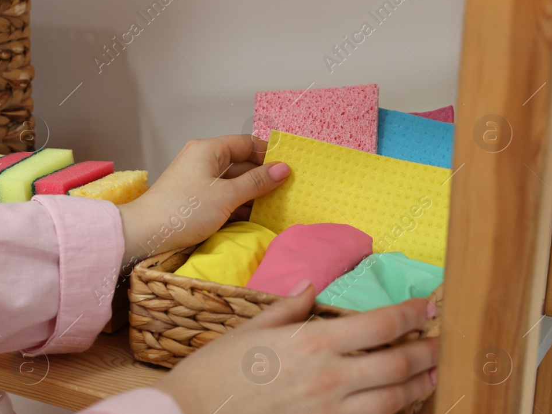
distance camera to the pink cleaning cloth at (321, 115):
795 mm
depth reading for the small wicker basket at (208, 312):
689 mm
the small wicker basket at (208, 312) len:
202 mm
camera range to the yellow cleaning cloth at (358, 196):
765 mm
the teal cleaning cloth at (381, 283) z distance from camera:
698 mm
